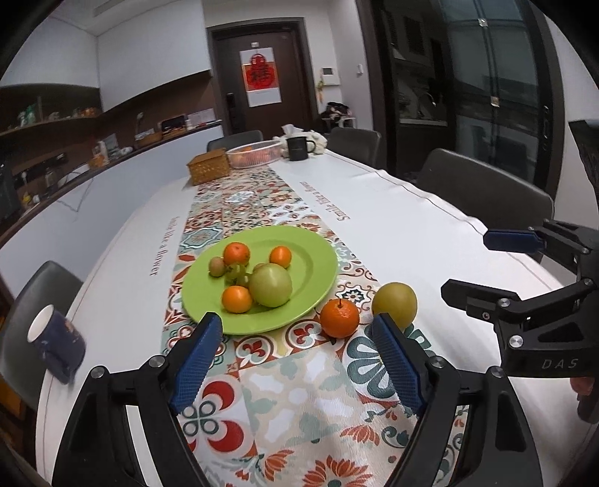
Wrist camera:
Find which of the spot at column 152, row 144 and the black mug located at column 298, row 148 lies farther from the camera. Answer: The spot at column 152, row 144.
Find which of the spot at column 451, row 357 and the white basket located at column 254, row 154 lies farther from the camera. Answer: The white basket located at column 254, row 154.
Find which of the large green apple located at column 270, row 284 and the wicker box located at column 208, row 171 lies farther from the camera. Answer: The wicker box.
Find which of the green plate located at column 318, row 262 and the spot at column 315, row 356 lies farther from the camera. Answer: The green plate located at column 318, row 262.
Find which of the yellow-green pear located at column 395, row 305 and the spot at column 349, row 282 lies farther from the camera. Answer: The spot at column 349, row 282.
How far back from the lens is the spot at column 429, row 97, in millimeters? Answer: 2088 millimeters.
